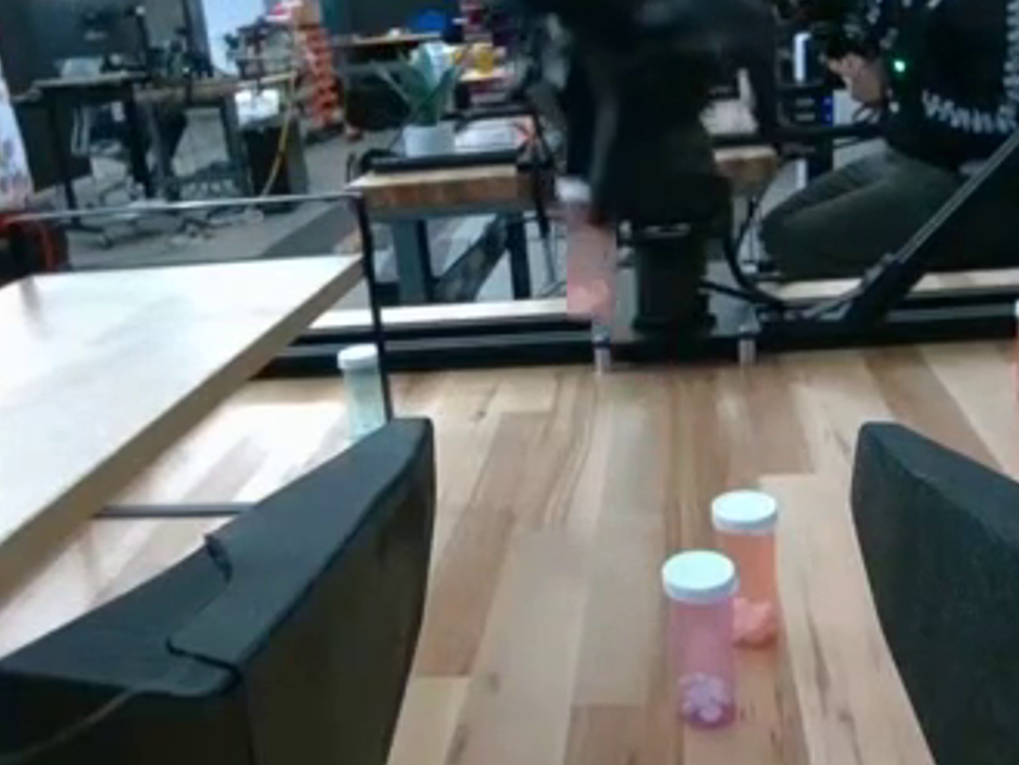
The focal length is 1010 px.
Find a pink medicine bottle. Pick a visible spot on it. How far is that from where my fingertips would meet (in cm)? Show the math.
Where the fingertips would meet: pixel (666, 472), depth: about 11.0 cm
Pink medicine bottle: pixel (701, 580), depth: about 35.8 cm
Ahead = object depth - fingertip depth = 35.8 - 11.0 = 24.8 cm
Right of the fingertips: about 3.6 cm
Down from the fingertips: about 8.2 cm
Distance = sqrt(ahead^2 + right^2 + down^2) = sqrt(24.8^2 + 3.6^2 + 8.2^2) = 26.4 cm
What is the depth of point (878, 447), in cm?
10.1
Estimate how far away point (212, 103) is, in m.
4.420
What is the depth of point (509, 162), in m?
1.855
